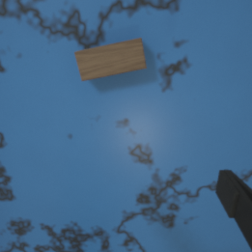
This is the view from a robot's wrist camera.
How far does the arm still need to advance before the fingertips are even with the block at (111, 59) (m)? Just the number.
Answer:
0.115
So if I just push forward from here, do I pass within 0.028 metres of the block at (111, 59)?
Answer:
No
